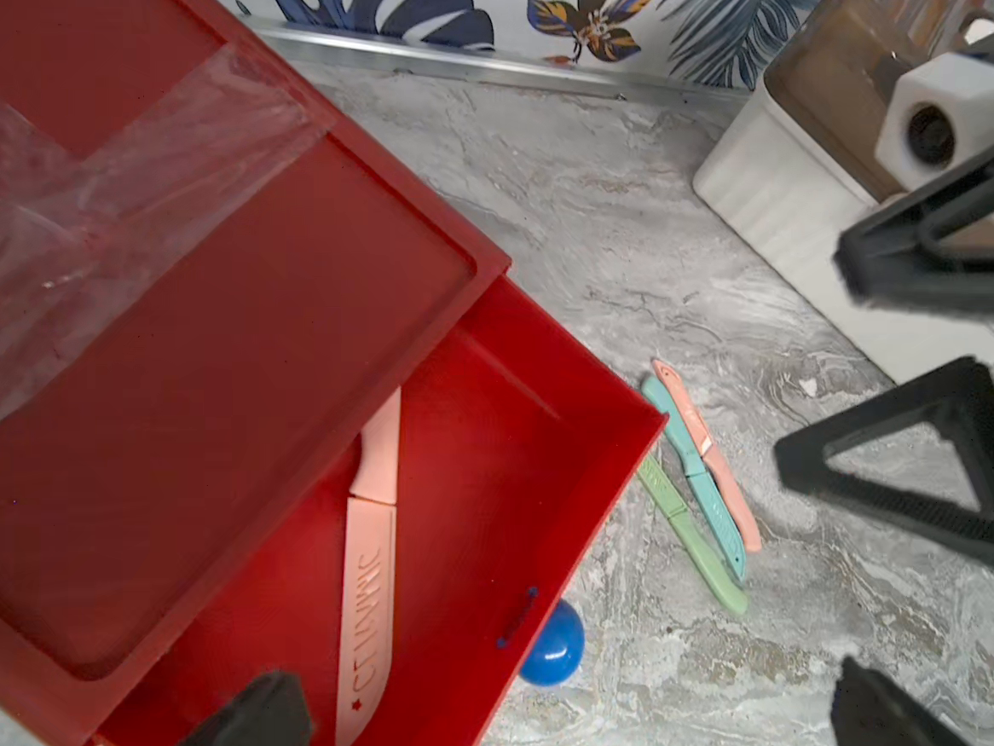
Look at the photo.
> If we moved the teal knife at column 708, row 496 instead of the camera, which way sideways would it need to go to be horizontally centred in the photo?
left
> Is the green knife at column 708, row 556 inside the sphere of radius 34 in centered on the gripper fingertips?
yep
